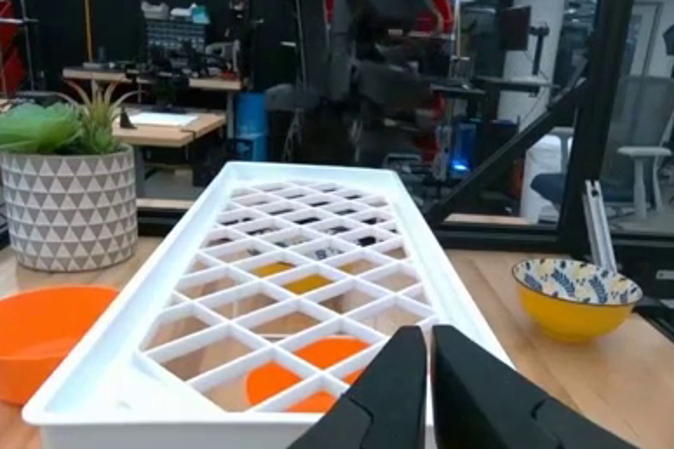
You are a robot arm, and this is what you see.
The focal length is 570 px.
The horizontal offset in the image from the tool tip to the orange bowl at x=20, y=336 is 288 mm to the left.
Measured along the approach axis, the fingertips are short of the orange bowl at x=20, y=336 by 286 mm.
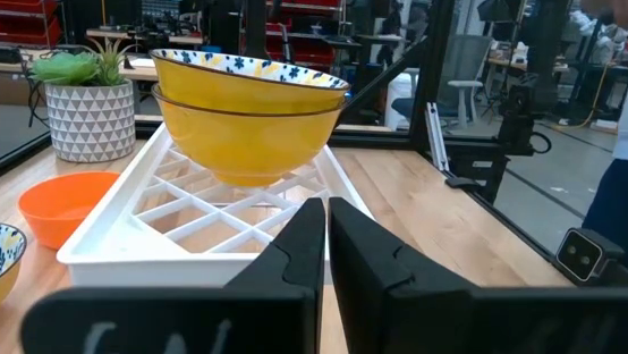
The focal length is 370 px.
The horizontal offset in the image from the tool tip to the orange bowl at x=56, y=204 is 291 mm to the left.
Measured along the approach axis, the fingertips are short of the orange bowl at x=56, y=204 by 282 mm.
